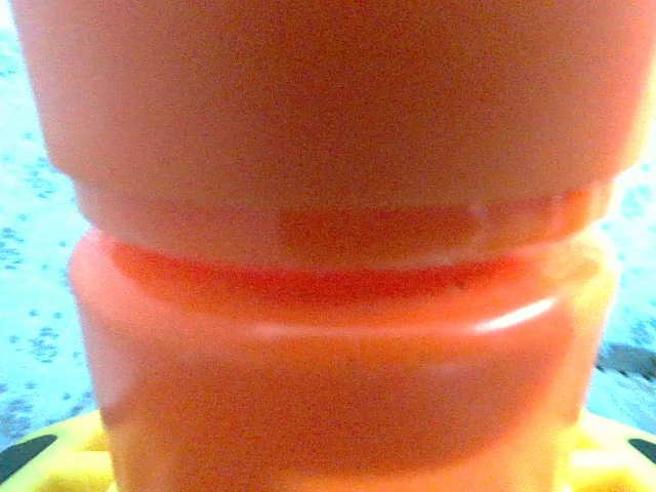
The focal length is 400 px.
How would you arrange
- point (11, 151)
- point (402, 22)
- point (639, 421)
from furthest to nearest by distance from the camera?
1. point (639, 421)
2. point (11, 151)
3. point (402, 22)

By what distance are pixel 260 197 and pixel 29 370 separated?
58.0 cm

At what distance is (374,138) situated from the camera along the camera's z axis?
41 millimetres

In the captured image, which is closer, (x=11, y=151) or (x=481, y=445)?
(x=481, y=445)

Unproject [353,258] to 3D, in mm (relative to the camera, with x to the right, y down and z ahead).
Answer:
(2, 1, 45)

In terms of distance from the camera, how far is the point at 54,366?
503 mm

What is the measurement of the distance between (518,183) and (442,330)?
0.02m

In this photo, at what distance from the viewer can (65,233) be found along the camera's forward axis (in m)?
0.50

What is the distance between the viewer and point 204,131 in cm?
4.2

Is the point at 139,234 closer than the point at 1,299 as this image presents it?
Yes

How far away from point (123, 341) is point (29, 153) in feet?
1.71

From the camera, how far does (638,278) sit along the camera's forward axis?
568 millimetres

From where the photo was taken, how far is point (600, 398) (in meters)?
0.52

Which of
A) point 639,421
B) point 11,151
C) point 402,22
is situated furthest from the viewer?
point 639,421

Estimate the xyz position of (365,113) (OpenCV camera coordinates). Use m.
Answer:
(0.003, -0.013, 0.040)

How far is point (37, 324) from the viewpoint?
0.48 meters

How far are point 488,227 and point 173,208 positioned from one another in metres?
0.04

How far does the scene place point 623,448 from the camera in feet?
0.20

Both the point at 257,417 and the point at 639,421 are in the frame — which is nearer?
the point at 257,417

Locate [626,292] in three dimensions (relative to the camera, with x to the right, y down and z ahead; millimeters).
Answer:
(429, 67, 581)

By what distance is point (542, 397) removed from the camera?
0.05 meters

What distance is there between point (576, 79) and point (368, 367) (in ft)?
0.12
